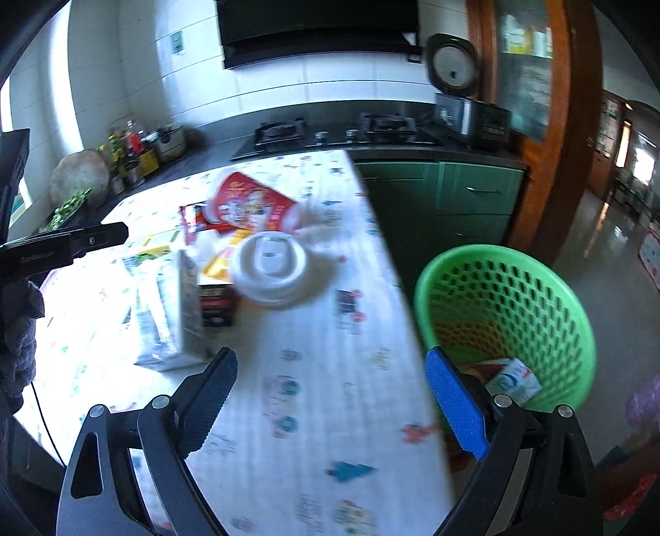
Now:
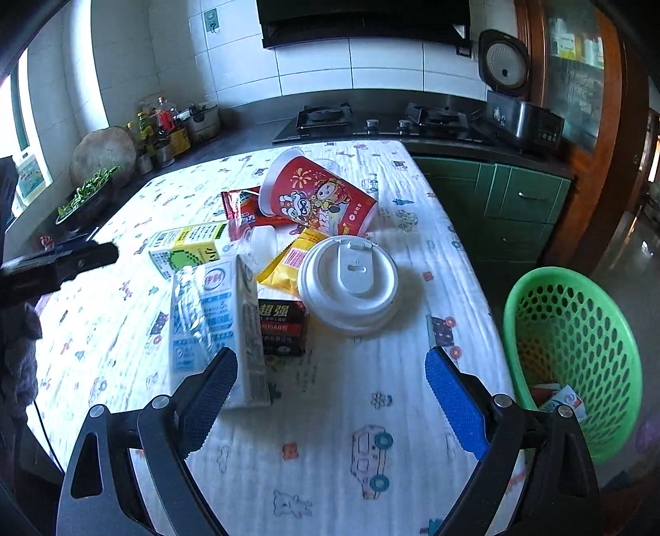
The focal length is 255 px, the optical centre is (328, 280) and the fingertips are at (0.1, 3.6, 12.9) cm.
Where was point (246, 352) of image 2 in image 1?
[184, 318]
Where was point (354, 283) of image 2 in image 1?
[269, 265]
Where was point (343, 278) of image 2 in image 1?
[261, 262]
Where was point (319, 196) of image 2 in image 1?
[250, 202]
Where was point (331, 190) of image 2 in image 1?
[259, 197]
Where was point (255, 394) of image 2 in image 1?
[187, 348]
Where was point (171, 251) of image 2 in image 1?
[138, 255]
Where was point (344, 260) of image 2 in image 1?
[262, 249]
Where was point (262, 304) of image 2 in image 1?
[203, 288]
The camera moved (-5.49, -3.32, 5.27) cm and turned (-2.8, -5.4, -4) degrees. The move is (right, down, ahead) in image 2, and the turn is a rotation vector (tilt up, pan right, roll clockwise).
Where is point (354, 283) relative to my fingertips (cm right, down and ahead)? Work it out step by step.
Same point in image 1: (269, 265)
Lens distortion: small
Corrected for the turn = (269, 265) rotated by (2.8, 5.4, 4) degrees = (295, 250)
Disparity in x = 295 - 354 = -59 px
Pixels from centre = 295 - 328 = -33 px
Depth = (focal length * move right - pixels from centre * move ahead) / disparity = (255 * (-5.49) - (-33) * 5.27) / (-59) = (-1399.95 - (-173.91)) / (-59) = -1226.04 / (-59) = 20.8 cm
Right of the camera = (x - centre x) * depth / focal length = (354 - 328) * 20.8 / 255 = 2.1 cm
Down from the camera = (y - centre y) * depth / focal length = (283 - 280) * 20.8 / 255 = 0.2 cm
Offset = (right, down, depth) - fingertips = (2.1, 0.2, 20.8) - (0.1, 3.6, 12.9) = (2.0, -3.4, 7.9) cm
Is that point where the fingertips would close? no
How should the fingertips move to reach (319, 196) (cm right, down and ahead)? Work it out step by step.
Same point in image 1: (250, 202)
Lens distortion: too large to triangulate
Depth by eye: about 24.9 cm
Right of the camera: about -1.0 cm
Down from the camera: about -8.6 cm
Offset = (right, down, depth) - fingertips = (-1.0, -8.6, 24.9) - (0.1, 3.6, 12.9) = (-1.1, -12.2, 12.0) cm
Is that point where the fingertips would close? no
